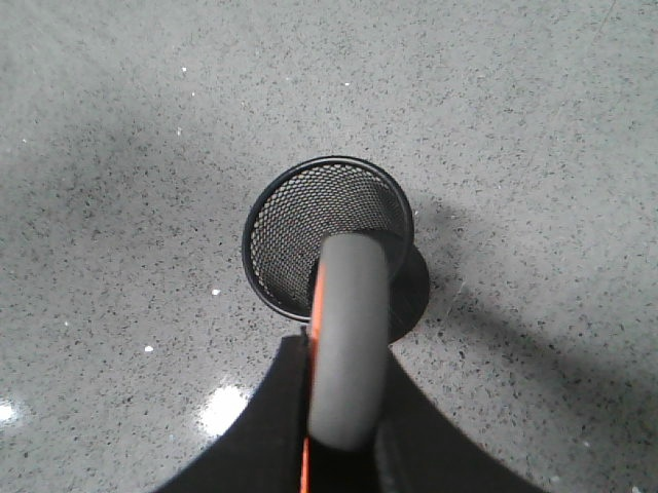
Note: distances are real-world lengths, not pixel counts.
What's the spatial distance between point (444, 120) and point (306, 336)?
My estimate is 0.281 meters.
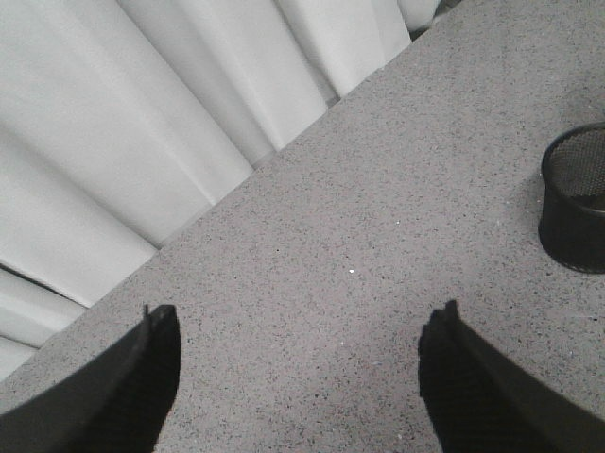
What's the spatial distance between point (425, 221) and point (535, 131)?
My estimate is 0.155 meters.
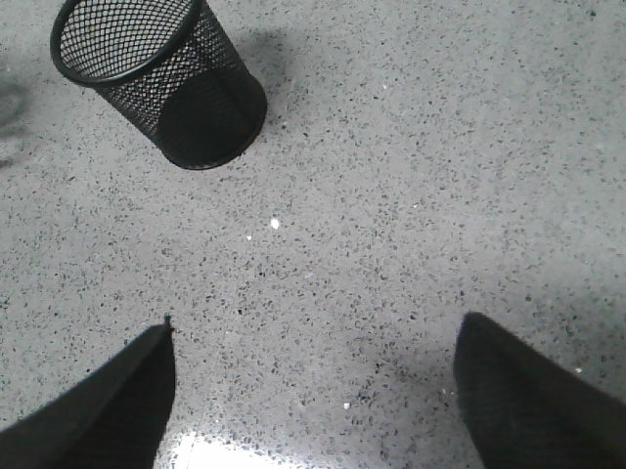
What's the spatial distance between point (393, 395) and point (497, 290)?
My estimate is 0.072 meters.
